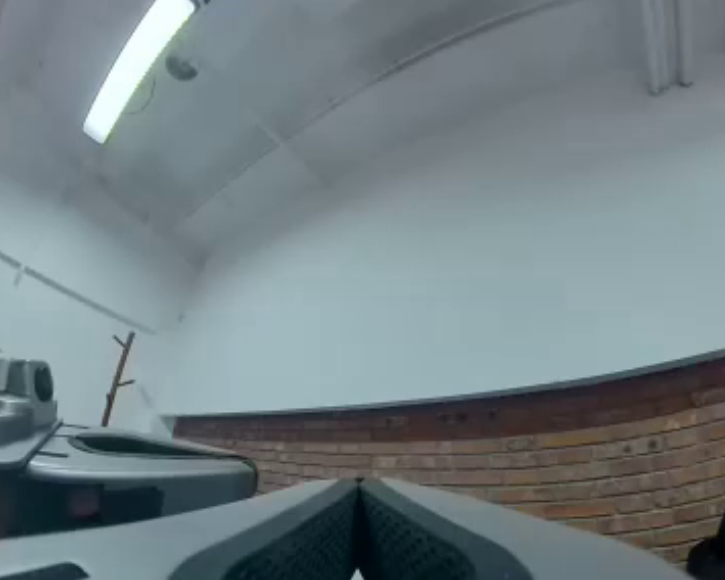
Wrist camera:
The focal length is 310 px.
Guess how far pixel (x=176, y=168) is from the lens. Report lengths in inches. 93.1 inches
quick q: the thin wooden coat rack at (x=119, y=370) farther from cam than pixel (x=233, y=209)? No
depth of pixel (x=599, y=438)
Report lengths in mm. 817 millimeters
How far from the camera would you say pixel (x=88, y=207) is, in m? 2.219 meters
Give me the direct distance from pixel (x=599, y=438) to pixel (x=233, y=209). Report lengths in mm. 2898 millimeters
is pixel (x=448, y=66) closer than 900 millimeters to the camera No
